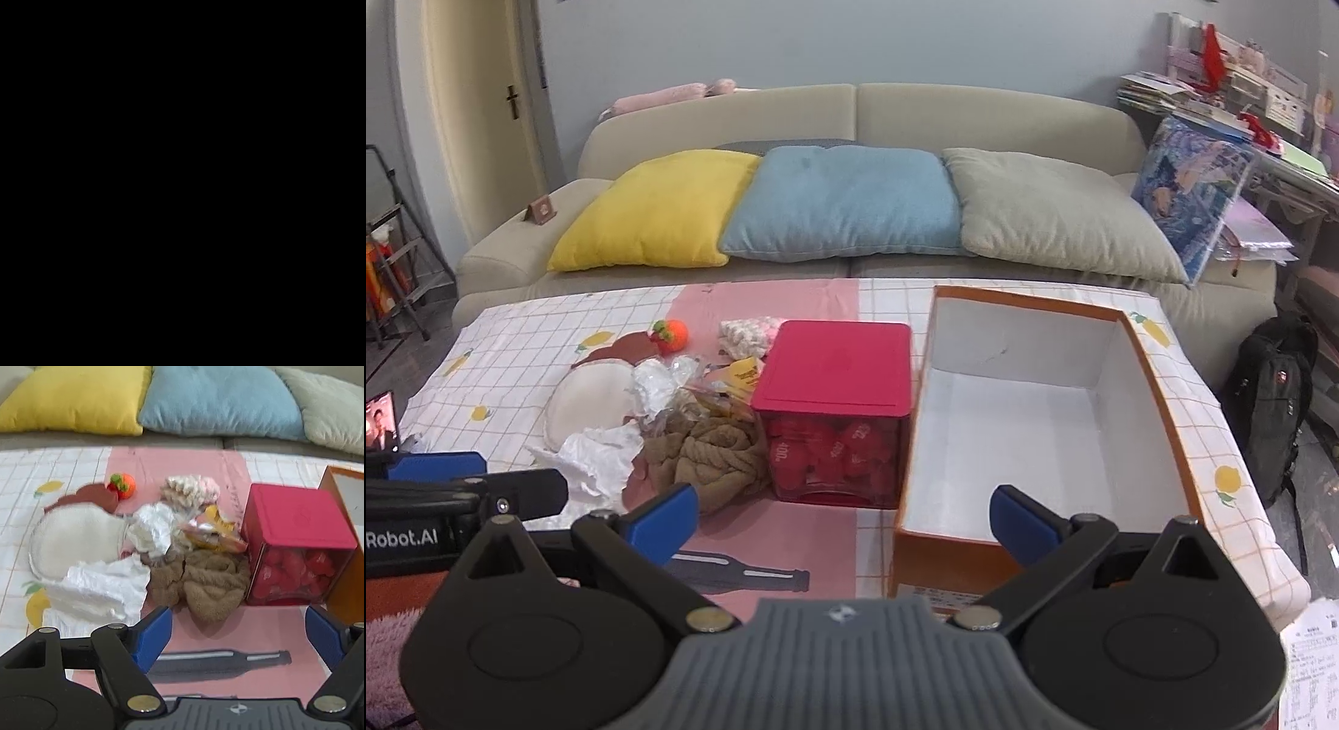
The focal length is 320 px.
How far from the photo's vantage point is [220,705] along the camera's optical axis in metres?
0.061

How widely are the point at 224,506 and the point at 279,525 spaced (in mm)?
213

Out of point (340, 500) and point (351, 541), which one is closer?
point (351, 541)

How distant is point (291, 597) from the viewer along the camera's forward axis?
15.62 inches

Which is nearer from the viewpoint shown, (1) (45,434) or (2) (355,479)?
(2) (355,479)

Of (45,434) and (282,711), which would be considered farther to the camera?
(45,434)

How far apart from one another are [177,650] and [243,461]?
45.0cm

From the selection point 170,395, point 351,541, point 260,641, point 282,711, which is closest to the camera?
point 282,711

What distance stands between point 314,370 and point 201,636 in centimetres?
134.0

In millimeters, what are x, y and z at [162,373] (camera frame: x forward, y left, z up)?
(761, 71, 466)

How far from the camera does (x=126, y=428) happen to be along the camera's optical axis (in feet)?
2.259

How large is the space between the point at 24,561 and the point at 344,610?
1.483ft

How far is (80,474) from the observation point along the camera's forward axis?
1.956 ft

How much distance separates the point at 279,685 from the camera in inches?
12.77

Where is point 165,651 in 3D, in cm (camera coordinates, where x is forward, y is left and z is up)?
(35.4, 2.2, -11.9)

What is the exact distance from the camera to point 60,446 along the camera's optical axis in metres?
0.689

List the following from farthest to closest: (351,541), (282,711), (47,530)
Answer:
(47,530) → (351,541) → (282,711)

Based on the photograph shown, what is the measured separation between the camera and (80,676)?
0.323m

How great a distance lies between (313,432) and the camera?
0.695 meters

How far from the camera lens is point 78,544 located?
1.423 ft

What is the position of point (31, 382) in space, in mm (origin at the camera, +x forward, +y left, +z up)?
(708, 433, 434)

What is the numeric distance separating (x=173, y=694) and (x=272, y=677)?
0.115 metres

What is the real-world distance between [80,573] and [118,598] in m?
0.082
